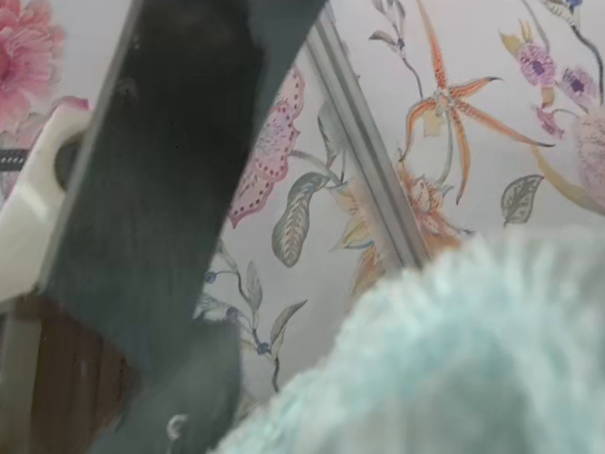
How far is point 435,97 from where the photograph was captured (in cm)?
59.7

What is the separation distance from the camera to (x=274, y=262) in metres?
0.739

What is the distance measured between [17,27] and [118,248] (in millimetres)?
529

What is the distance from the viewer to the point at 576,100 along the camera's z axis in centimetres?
44.7

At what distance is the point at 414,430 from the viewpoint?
7.9 centimetres

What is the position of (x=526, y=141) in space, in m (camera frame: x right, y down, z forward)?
(0.204, -0.071, 0.523)

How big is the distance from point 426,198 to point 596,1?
36.3cm

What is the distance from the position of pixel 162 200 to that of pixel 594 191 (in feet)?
1.481

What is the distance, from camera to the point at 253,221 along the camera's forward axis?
718mm

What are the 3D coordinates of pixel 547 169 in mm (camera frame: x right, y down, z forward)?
(222, -47, 521)

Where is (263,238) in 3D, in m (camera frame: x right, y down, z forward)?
(-0.038, 0.007, 0.725)

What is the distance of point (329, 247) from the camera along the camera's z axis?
766 millimetres

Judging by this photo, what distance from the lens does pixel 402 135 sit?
2.262 feet

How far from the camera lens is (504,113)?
52.5 cm

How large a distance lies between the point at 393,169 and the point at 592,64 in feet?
1.144

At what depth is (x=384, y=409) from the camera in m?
0.083
